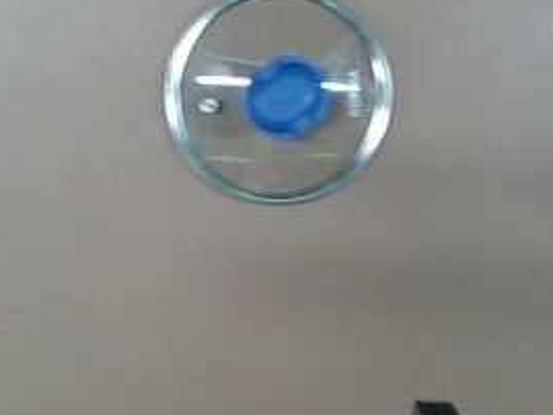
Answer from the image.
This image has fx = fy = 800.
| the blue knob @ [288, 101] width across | 6.2 cm |
